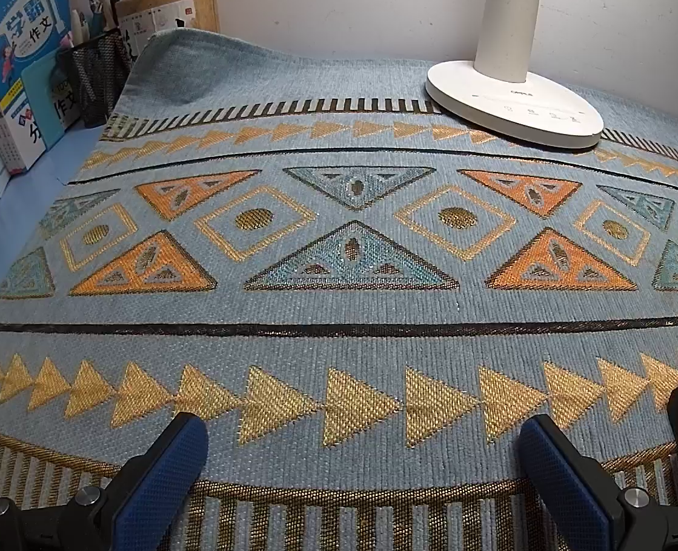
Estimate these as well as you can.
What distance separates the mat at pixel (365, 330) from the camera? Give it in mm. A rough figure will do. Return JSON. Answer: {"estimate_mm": 134}
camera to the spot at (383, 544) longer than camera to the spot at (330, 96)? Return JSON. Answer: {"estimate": false}
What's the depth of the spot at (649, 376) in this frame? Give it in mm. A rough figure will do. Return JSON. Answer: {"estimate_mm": 110}
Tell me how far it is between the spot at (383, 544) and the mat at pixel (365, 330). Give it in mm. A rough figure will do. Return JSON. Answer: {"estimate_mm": 74}
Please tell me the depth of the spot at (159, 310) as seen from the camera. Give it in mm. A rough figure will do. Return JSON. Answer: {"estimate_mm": 144}
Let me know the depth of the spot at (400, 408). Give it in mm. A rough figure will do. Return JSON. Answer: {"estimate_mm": 113}
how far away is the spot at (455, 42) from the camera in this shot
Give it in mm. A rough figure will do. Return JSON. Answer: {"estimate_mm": 315}
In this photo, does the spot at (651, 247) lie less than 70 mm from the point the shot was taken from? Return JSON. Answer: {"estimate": false}
